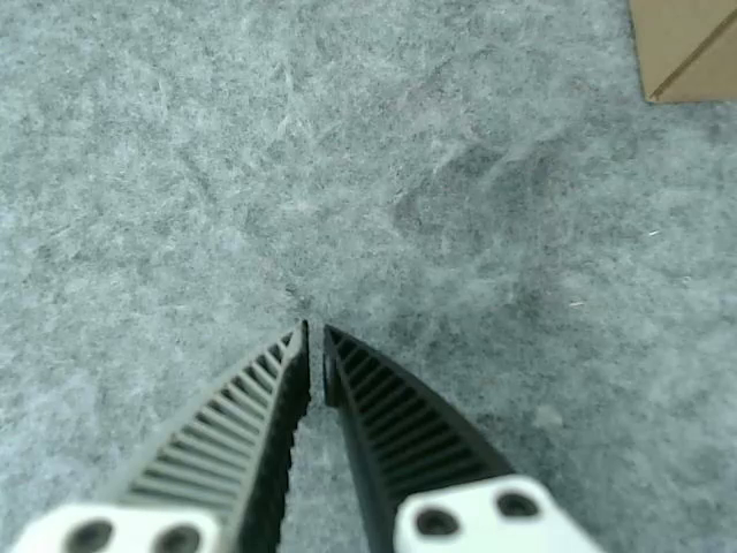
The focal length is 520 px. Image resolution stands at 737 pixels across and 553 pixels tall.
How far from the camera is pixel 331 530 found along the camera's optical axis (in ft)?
0.457

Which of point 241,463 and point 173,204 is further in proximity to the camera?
point 173,204

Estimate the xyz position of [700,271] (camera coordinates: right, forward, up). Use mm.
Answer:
(94, 148, 3)

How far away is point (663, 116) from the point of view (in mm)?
158

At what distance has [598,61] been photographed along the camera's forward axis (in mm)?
162

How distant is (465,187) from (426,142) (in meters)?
0.019

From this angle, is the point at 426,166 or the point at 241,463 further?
the point at 426,166

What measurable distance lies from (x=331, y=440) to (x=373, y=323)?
0.113ft

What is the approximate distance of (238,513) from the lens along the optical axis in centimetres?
7.7

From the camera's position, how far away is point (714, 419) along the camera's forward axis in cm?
14.0

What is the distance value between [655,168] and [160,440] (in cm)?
15.0

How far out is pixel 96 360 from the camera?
14.9 centimetres

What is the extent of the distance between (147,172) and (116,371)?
0.060 metres

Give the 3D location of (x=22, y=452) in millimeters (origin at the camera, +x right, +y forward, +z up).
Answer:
(-96, 145, -47)

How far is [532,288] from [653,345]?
0.036 meters

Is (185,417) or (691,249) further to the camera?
(691,249)

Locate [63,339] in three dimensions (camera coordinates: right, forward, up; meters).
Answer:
(-0.088, 0.151, -0.016)

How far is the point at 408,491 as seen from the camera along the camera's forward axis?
83 millimetres

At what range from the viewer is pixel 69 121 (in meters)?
0.164

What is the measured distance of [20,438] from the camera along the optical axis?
14.6cm

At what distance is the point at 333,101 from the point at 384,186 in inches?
1.26
